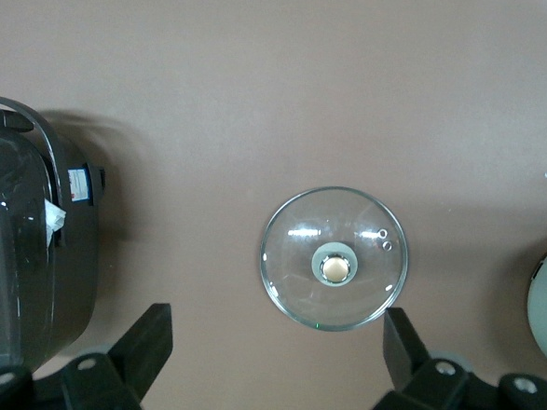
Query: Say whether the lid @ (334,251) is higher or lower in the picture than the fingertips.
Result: higher
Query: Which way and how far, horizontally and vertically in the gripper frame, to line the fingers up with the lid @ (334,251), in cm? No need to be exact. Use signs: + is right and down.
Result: 6, 6
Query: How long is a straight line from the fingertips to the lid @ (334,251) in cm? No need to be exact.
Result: 39
